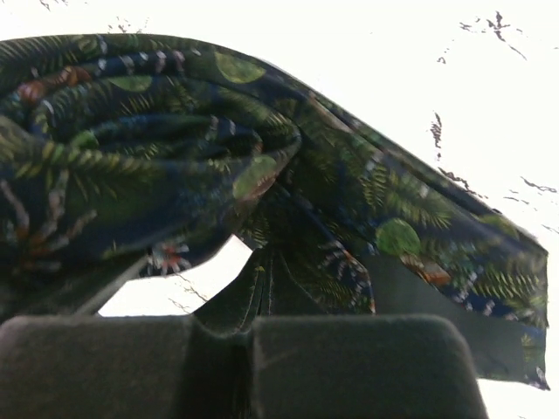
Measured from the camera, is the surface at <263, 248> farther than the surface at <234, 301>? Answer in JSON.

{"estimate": true}

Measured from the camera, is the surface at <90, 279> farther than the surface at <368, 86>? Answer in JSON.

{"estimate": false}

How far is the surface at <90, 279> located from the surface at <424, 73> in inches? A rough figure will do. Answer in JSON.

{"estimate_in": 4}

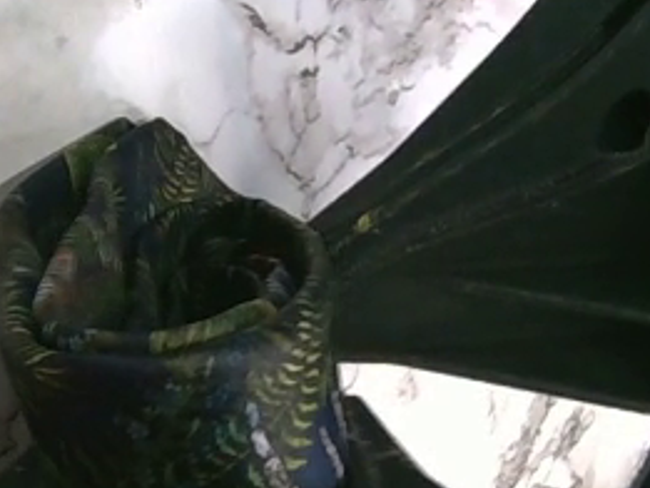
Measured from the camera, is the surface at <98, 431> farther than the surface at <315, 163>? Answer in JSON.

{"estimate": false}

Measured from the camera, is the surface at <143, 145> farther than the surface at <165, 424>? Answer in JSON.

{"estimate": true}

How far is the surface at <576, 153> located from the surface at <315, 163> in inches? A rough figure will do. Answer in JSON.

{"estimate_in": 4}

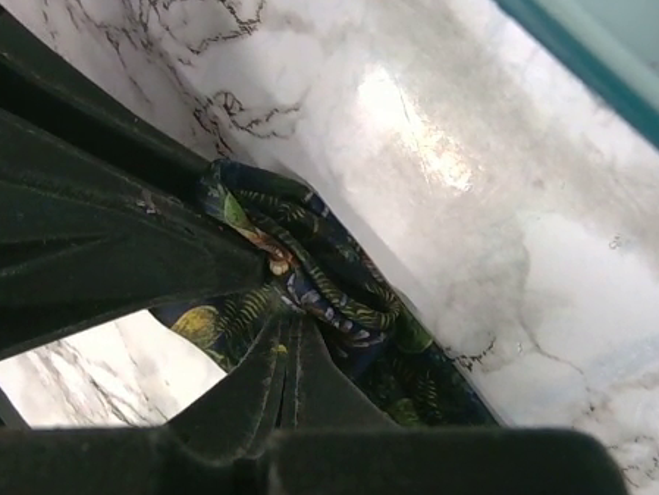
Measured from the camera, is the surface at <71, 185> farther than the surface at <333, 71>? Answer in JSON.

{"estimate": false}

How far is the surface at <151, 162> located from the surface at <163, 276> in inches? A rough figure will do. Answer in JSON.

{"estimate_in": 1}

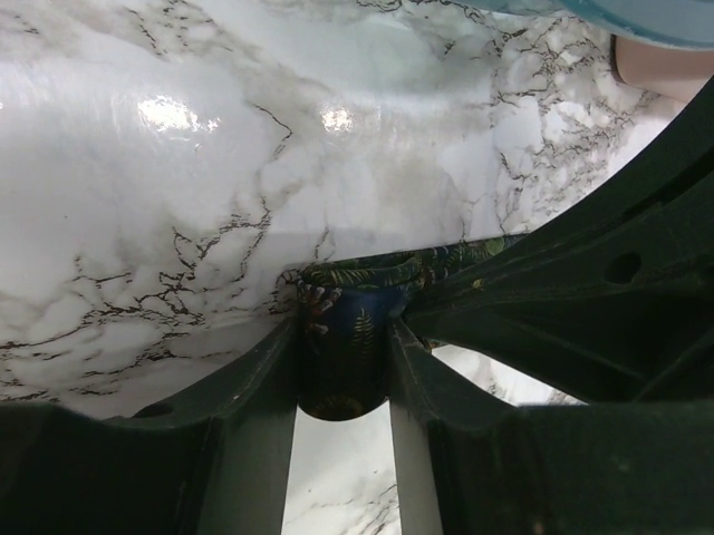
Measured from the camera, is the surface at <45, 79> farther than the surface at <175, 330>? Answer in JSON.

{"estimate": false}

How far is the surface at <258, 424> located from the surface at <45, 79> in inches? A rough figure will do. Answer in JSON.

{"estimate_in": 4}

